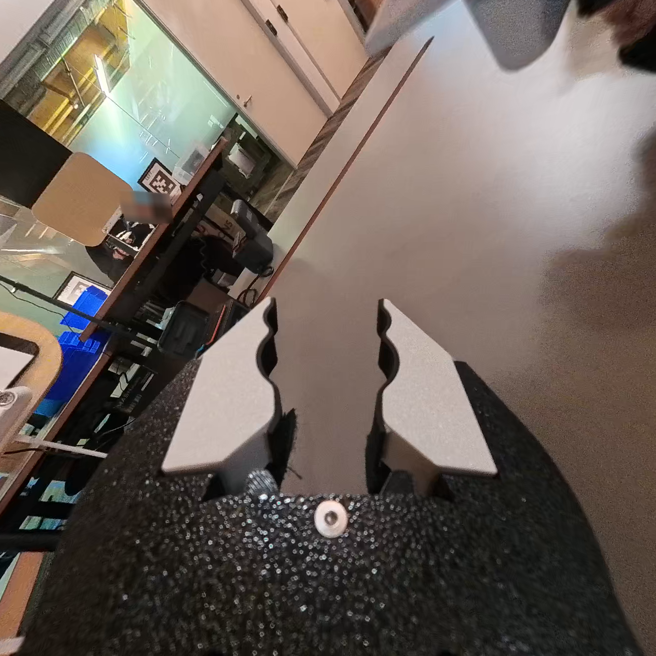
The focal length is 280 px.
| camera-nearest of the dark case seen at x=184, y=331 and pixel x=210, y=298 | the dark case seen at x=184, y=331 |
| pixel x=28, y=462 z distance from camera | 129.1 centimeters |
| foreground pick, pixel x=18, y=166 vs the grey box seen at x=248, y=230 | the grey box seen at x=248, y=230 |
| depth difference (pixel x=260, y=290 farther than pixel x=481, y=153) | 19.9 centimeters |
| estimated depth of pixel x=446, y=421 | 7.2 centimeters |
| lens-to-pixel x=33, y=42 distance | 242.9 centimeters |
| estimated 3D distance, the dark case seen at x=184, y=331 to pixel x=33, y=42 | 408.1 centimeters |
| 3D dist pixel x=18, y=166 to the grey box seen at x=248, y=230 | 127.1 centimeters |
